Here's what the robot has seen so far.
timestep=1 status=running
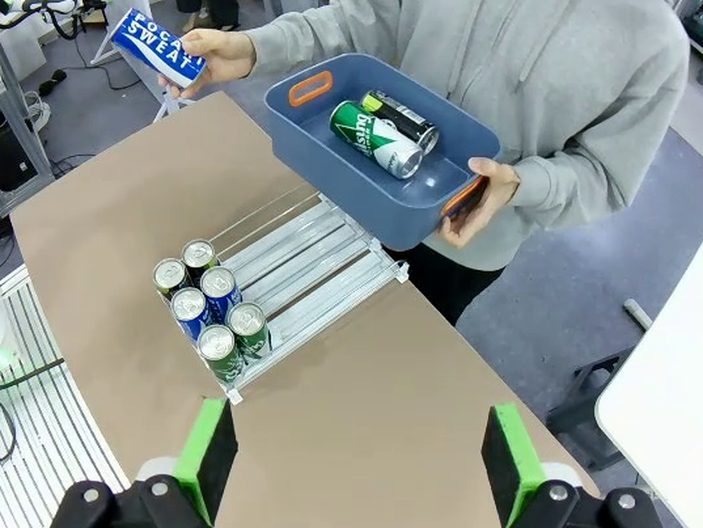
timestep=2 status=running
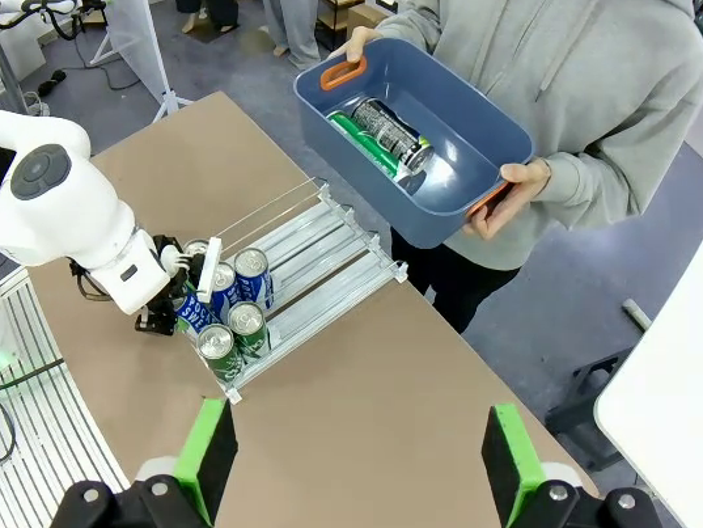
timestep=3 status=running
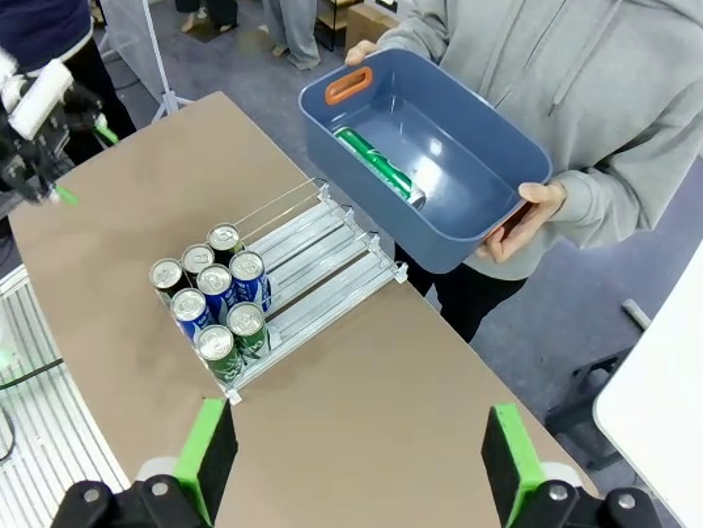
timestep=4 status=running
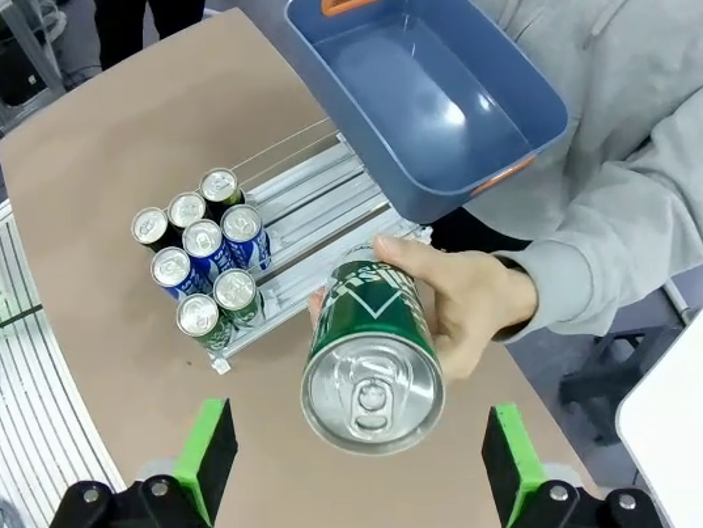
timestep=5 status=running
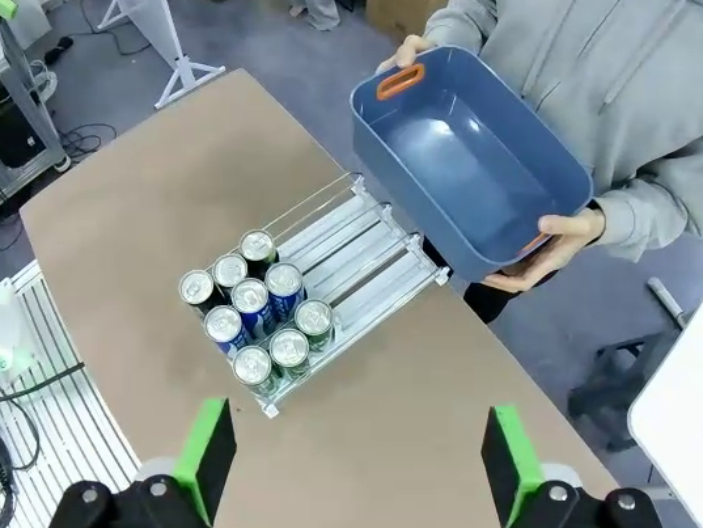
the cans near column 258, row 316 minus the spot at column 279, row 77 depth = -1.491 m
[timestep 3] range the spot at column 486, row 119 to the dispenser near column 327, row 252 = 0.381 m
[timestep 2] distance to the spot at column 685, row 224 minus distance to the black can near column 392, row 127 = 1.600 m
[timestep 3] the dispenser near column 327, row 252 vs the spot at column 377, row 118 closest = the spot at column 377, row 118
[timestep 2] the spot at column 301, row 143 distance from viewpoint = 2.175 m
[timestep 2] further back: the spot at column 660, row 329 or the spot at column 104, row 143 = the spot at column 104, row 143
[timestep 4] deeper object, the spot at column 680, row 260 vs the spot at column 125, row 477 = the spot at column 125, row 477
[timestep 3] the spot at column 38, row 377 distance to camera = 0.829 m
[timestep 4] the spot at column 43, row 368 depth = 0.760 m
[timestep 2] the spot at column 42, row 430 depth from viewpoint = 0.775 m
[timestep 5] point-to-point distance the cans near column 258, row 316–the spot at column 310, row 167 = 0.360 m
